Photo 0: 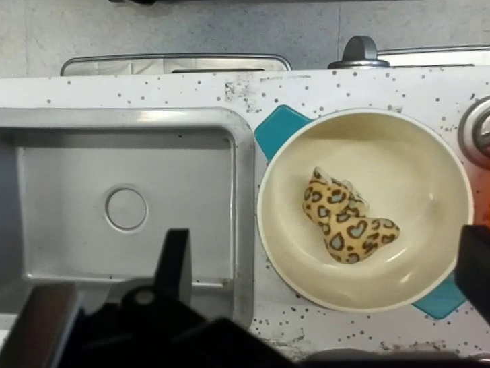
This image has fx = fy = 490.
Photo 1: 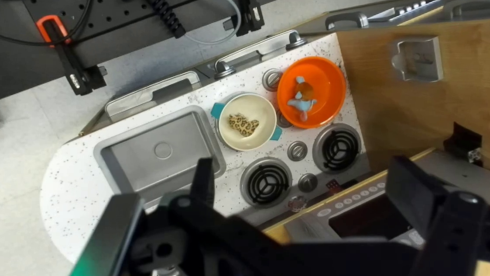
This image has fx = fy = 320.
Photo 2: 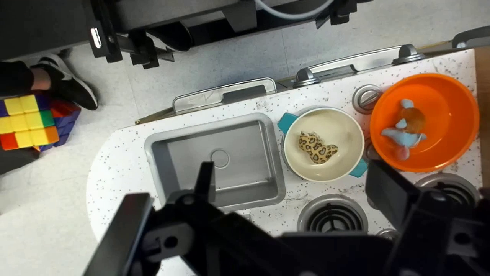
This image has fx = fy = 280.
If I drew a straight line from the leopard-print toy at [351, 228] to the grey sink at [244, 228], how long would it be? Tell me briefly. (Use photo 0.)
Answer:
9.3 centimeters
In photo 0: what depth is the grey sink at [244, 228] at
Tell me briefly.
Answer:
Somewhere near 40.3 centimeters.
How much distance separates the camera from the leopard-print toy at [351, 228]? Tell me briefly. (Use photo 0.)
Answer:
About 35.0 centimeters from the camera.
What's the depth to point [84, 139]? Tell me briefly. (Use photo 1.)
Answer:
Estimated at 67.5 centimeters.
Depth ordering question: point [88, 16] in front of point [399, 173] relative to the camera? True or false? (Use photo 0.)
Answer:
False
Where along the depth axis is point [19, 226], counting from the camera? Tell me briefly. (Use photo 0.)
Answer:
49.3 centimeters, roughly.
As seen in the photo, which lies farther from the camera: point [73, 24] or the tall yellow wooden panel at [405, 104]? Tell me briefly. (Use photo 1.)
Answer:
The tall yellow wooden panel at [405, 104] is deeper.
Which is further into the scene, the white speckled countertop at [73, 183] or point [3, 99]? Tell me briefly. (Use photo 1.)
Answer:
The farther one is point [3, 99].
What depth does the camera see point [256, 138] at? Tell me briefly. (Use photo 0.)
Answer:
I'd estimate 38.3 centimeters.
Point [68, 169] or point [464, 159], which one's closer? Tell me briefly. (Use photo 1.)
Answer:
Point [464, 159] is the nearer one.
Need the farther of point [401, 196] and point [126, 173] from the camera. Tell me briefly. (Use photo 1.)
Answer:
Point [126, 173] lies farther out.
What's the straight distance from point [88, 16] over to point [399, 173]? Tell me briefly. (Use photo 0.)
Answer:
Around 82.4 centimeters, point to point.
